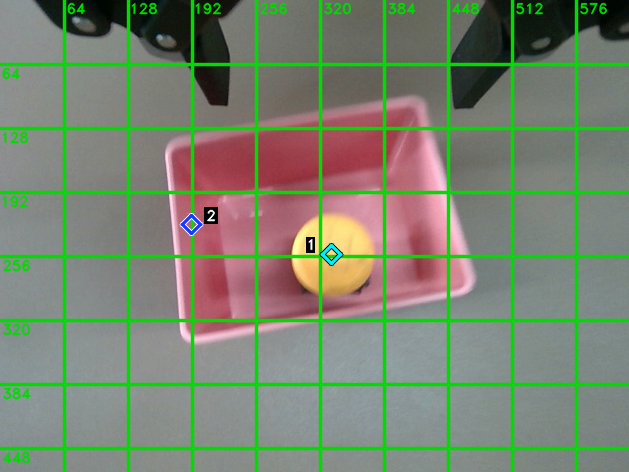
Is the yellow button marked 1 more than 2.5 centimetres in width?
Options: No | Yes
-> Yes
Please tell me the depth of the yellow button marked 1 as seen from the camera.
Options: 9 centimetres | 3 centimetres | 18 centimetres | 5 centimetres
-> 18 centimetres
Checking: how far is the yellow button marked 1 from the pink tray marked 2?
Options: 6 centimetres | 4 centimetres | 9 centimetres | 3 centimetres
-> 9 centimetres
